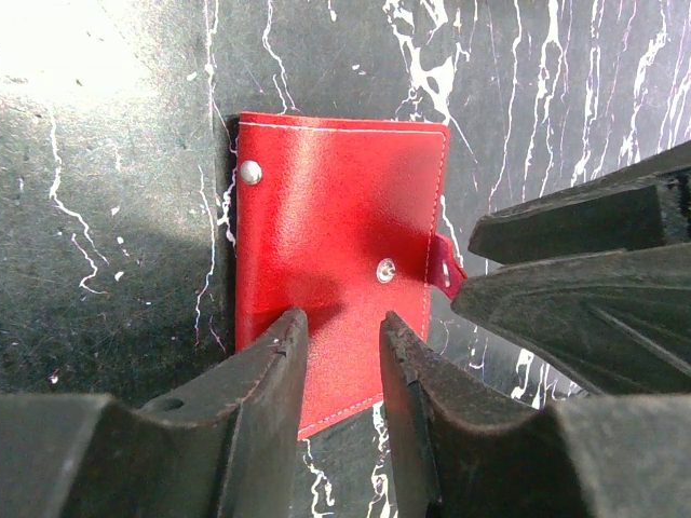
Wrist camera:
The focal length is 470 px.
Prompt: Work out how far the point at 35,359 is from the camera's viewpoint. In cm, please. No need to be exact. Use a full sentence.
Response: From the lens, the point at 35,359 is about 11 centimetres away.

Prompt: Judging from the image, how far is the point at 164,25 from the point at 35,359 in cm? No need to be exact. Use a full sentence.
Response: From the point at 164,25 to the point at 35,359 it is 9 centimetres.

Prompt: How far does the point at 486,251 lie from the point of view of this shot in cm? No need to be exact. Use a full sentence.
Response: Seen from the camera, the point at 486,251 lies at a depth of 16 centimetres.

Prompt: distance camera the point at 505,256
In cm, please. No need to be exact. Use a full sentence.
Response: The point at 505,256 sits 16 centimetres from the camera.

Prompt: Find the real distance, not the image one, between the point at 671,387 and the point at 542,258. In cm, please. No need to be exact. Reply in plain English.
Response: Straight-line distance, the point at 671,387 to the point at 542,258: 5 centimetres.

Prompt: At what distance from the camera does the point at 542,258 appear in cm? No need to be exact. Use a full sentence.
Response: The depth of the point at 542,258 is 15 centimetres.

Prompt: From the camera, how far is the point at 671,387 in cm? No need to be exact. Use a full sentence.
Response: Seen from the camera, the point at 671,387 lies at a depth of 12 centimetres.

